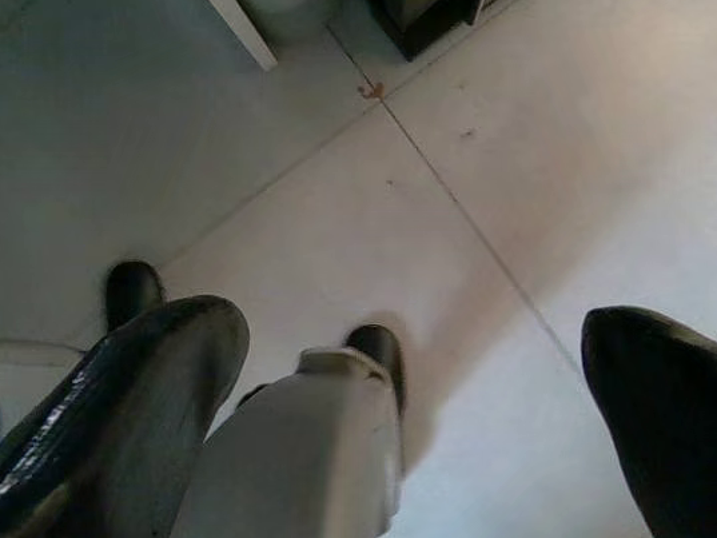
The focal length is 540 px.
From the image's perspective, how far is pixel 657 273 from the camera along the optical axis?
0.611m

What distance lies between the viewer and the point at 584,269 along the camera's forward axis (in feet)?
2.005

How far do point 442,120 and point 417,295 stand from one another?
20.0cm

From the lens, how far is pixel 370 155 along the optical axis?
60.9cm

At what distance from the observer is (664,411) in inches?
3.02

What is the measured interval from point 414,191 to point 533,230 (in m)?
0.142

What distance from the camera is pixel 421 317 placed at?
0.621 meters

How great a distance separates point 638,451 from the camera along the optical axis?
0.275 ft

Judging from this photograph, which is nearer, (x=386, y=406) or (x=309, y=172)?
(x=386, y=406)

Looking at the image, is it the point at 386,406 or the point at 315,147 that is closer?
the point at 386,406

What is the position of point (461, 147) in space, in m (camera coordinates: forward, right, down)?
(0.606, 0.116, -0.137)

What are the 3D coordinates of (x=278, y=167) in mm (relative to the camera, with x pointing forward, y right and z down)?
(614, -91, -115)

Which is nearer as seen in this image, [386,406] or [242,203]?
[386,406]

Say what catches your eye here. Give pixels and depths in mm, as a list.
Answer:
- tiled floor (537, 146): 603 mm

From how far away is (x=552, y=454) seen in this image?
0.625 m

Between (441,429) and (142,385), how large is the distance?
1.960 feet

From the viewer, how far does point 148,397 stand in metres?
0.068

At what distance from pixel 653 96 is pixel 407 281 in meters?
0.345
